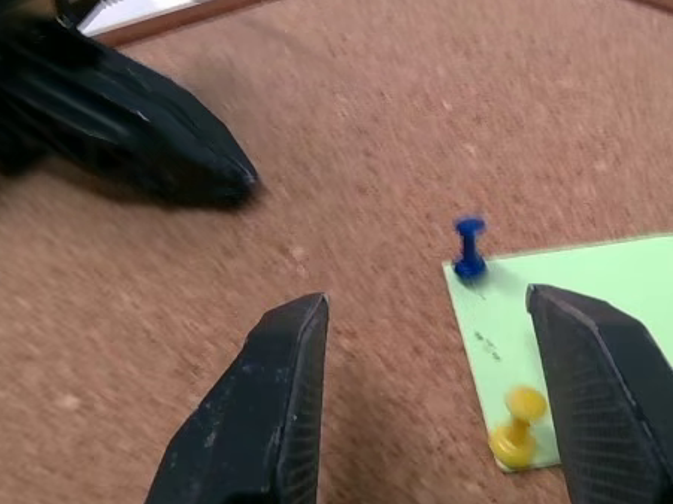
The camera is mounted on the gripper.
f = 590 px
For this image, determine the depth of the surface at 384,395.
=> About 11.3 cm.
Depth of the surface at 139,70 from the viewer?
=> About 16.6 cm.
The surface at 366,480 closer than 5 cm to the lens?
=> No.
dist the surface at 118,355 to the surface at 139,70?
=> About 8.3 cm.
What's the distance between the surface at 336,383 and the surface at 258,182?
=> About 7.3 cm.
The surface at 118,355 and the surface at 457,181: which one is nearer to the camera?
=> The surface at 118,355.
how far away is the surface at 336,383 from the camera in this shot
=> About 11.6 cm.
